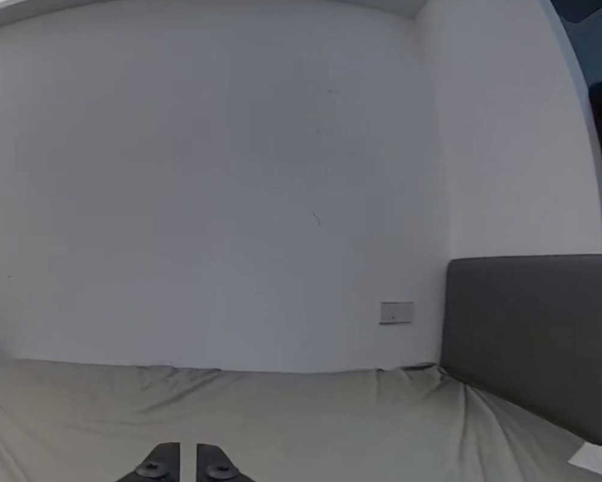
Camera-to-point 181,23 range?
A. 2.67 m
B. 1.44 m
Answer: B
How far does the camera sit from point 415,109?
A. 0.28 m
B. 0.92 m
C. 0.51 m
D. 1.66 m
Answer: D
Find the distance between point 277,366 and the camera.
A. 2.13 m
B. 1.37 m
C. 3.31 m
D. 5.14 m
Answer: B
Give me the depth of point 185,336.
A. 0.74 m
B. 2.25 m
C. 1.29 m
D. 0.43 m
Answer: C
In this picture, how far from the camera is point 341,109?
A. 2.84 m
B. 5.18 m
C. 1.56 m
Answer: C
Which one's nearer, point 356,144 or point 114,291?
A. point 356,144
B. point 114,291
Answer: B
